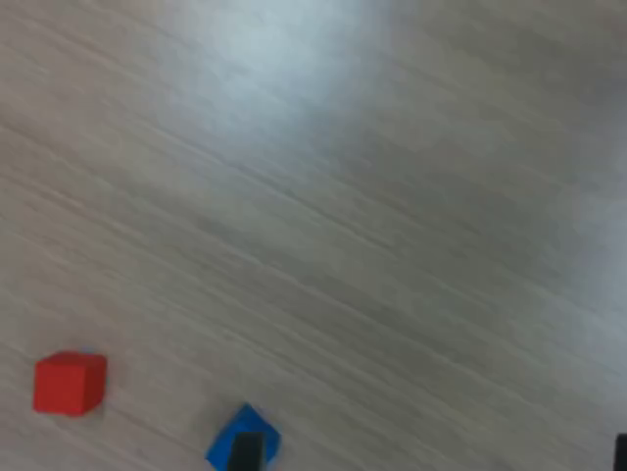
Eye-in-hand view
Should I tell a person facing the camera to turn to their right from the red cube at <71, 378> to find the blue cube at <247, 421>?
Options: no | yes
no
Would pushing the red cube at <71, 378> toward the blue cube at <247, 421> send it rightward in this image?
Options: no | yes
yes
